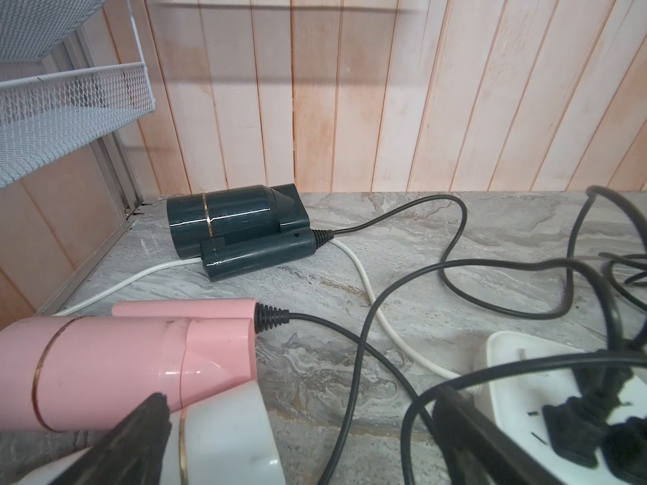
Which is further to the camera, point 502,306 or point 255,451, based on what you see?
point 502,306

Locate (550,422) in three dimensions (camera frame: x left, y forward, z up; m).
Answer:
(-0.129, 0.164, -0.096)

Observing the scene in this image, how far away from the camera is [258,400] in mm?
130

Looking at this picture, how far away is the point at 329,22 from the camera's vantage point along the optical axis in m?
0.351

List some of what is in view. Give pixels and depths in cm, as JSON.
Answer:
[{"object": "pale dryer", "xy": [223, 441], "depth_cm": 11.4}]

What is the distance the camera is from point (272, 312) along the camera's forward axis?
22.6 cm

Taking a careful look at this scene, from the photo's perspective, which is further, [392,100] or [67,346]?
[392,100]

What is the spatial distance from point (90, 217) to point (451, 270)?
0.444 meters

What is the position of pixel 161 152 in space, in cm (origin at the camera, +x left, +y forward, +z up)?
(25.1, 40.3, 12.9)

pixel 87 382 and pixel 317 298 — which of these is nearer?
pixel 87 382

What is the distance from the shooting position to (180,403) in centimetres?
14.6

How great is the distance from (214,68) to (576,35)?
481 mm

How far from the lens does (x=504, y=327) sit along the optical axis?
256mm

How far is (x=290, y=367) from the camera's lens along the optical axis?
0.695 feet

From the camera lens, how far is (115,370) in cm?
14.3

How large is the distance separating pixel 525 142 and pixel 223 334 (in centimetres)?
52.4

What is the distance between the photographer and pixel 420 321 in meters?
0.256

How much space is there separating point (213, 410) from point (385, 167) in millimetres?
412
